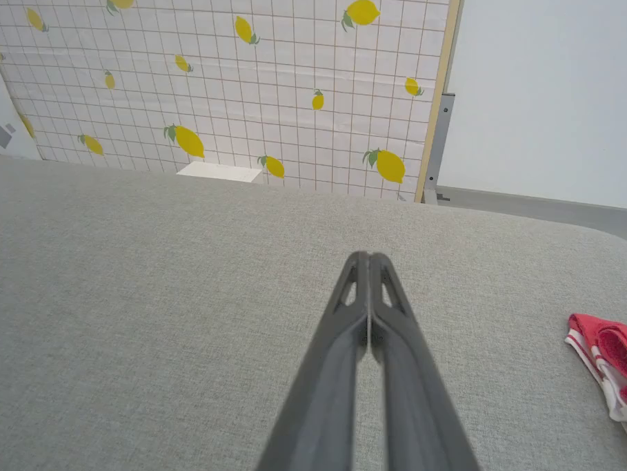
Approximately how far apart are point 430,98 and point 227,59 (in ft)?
1.68

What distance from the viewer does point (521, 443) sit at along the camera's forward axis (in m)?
0.20

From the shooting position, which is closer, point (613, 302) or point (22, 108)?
point (613, 302)

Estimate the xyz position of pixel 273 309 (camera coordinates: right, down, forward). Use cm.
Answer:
(-3.1, 6.1, 28.7)

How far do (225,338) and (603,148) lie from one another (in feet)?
3.78

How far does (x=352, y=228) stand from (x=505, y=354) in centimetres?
20.1

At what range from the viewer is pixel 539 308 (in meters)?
0.29

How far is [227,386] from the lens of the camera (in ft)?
0.78

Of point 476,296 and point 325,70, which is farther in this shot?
point 325,70

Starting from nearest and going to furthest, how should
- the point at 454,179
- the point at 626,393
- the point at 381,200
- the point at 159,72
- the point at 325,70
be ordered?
1. the point at 626,393
2. the point at 381,200
3. the point at 325,70
4. the point at 159,72
5. the point at 454,179

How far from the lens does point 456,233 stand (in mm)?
388

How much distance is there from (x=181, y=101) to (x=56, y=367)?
0.87m

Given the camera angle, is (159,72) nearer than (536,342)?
No

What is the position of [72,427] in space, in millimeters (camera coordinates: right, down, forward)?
(-147, 117, 223)

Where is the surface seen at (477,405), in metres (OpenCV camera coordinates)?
(0.110, 0.114, 0.217)

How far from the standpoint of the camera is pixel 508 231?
0.40 metres

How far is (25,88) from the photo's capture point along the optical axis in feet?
3.53

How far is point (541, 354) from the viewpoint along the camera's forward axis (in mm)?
247

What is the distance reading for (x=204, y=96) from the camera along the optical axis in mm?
946

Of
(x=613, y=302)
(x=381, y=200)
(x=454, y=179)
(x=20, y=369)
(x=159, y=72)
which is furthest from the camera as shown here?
(x=454, y=179)

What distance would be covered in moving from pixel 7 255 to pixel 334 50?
719mm

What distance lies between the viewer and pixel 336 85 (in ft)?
2.75

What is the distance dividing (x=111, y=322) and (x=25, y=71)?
1.15 meters
